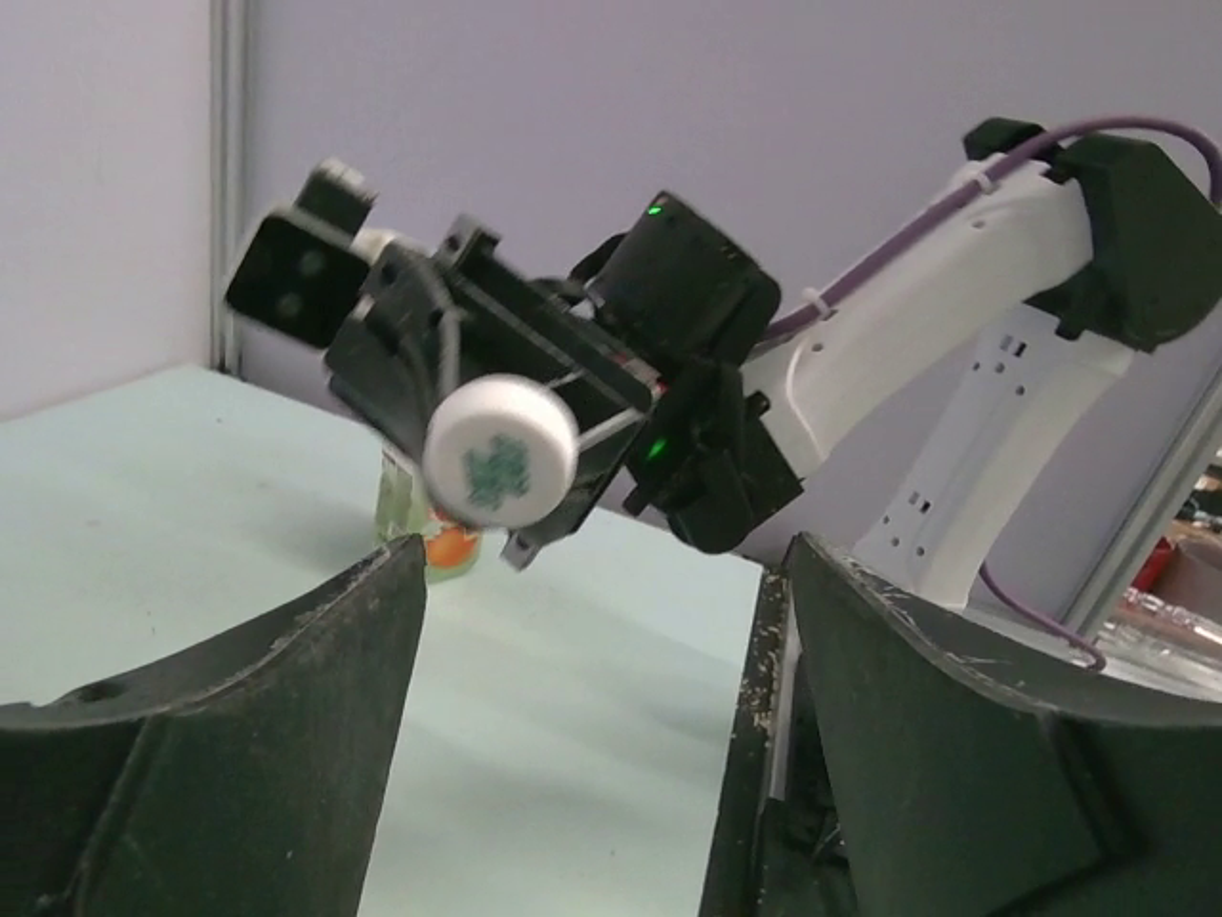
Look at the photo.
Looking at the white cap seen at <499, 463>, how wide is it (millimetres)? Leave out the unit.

31

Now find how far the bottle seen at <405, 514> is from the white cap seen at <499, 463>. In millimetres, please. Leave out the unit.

461

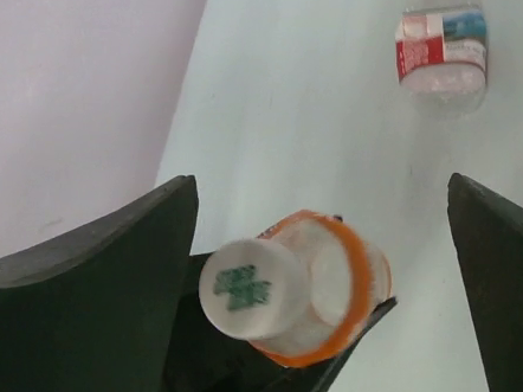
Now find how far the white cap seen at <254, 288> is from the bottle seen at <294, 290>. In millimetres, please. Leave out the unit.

13

